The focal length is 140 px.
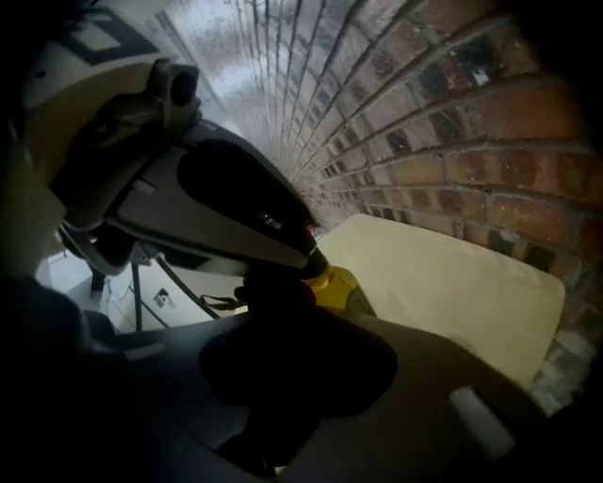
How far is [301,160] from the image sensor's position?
783 mm

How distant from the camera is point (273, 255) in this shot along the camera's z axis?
0.219 feet

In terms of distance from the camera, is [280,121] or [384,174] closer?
[384,174]

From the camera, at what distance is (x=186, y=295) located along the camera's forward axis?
1.131 metres

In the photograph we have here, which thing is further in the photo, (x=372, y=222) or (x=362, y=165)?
(x=372, y=222)

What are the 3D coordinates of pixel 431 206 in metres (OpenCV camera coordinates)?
(0.251, -0.057, 0.216)

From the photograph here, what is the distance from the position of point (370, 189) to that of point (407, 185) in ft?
0.466

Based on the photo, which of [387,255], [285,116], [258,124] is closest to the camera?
[387,255]

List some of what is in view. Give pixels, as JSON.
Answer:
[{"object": "yellow bottle", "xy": [337, 288]}, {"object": "dark bunched cloth", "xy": [273, 300]}]

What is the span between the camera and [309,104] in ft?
1.109

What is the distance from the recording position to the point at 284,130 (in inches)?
26.96

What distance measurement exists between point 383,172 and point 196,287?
5.744 ft

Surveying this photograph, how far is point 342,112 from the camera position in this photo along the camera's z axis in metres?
0.265

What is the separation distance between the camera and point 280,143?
940 millimetres

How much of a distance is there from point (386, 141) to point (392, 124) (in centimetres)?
4.0

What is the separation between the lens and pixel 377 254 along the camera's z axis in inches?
12.06

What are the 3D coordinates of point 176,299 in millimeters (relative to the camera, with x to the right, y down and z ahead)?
(-1323, 672, 1134)
